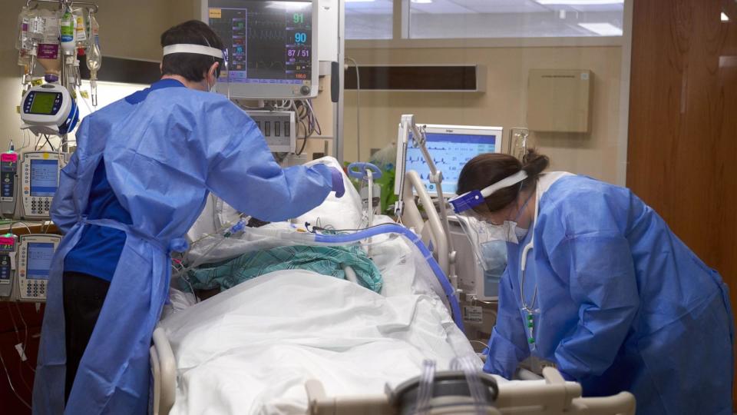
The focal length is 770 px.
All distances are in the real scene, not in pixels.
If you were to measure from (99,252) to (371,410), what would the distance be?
4.29ft

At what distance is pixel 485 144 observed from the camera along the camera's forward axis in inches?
155

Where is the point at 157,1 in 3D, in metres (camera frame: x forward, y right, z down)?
(5.26, -1.43, -1.40)

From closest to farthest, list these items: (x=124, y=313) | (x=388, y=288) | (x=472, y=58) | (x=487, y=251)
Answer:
(x=124, y=313) → (x=388, y=288) → (x=487, y=251) → (x=472, y=58)

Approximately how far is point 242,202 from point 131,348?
1.77 ft

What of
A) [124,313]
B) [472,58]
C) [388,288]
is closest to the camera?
[124,313]

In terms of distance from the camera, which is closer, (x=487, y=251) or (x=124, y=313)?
(x=124, y=313)

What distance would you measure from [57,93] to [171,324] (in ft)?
4.18

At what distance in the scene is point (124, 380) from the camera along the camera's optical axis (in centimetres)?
222

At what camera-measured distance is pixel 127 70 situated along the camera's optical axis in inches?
192

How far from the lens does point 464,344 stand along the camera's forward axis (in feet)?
7.82

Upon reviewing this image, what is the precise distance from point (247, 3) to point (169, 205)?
66.9 inches

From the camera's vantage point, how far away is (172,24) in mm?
5418

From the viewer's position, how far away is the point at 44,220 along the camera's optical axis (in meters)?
3.15

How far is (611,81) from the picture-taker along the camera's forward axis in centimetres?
454

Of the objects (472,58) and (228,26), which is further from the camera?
(472,58)

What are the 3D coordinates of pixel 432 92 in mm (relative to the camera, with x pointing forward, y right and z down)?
(5195, 430, -770)

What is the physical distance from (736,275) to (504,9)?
84.1 inches

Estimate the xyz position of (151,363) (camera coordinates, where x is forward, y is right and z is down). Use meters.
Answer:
(2.22, -0.62, 0.45)

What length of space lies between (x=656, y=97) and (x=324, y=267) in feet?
8.32

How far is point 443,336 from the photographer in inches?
90.6

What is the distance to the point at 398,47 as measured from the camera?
5242 millimetres
